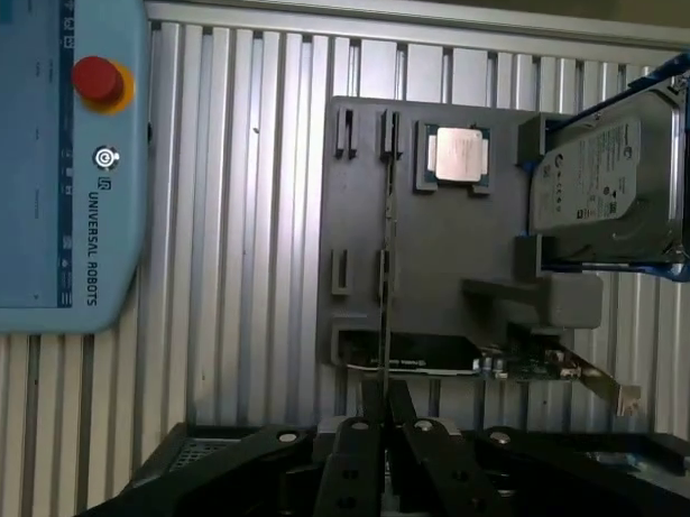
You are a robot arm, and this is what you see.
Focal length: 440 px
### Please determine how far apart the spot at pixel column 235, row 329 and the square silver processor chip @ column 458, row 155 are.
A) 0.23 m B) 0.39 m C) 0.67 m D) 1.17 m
A) 0.23 m

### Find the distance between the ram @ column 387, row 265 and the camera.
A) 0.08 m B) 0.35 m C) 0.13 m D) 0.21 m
B) 0.35 m

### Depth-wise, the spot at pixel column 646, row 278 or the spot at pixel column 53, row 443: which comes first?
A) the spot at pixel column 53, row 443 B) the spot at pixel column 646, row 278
A) the spot at pixel column 53, row 443

